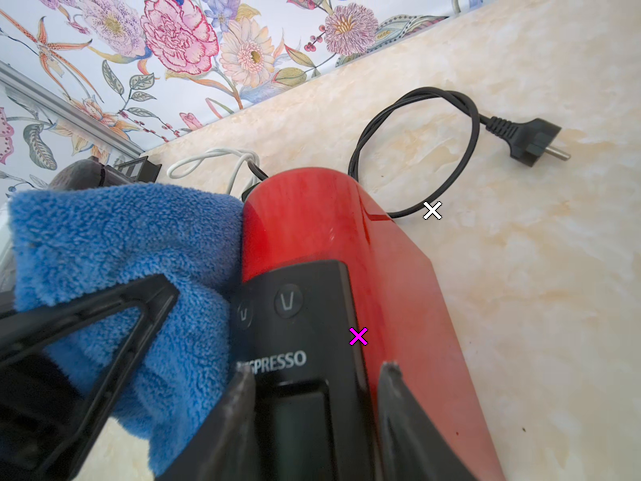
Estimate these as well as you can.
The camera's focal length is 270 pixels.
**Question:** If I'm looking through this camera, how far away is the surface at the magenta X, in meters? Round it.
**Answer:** Relative to the camera, the surface at the magenta X sits at a depth of 0.10 m.

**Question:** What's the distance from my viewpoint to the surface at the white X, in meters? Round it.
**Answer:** The scene depth at the surface at the white X is 0.30 m.

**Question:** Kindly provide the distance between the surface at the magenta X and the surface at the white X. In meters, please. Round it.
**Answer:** The surface at the magenta X and the surface at the white X are 0.23 m apart.

